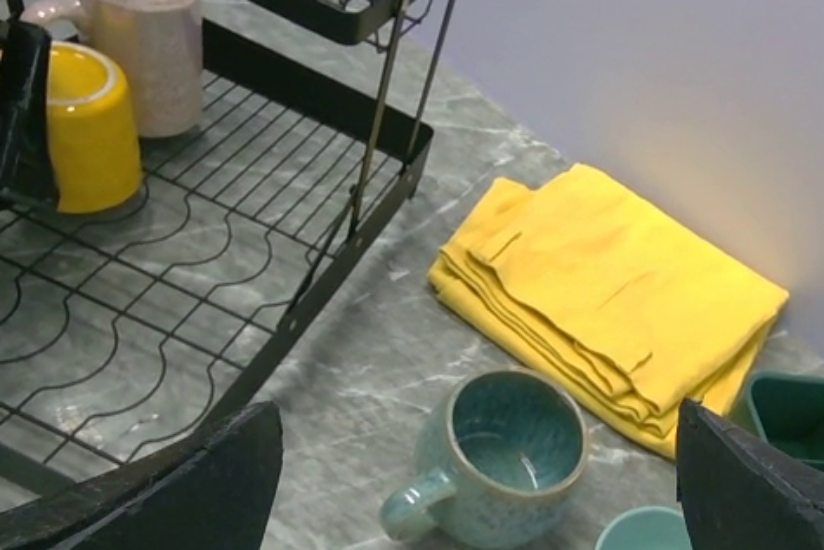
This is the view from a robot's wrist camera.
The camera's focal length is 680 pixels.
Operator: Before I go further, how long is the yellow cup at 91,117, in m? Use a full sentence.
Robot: Judging from the image, the yellow cup at 91,117 is about 0.109m long.
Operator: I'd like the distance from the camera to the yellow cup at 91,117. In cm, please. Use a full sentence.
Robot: The yellow cup at 91,117 appears at a camera distance of 44.2cm.
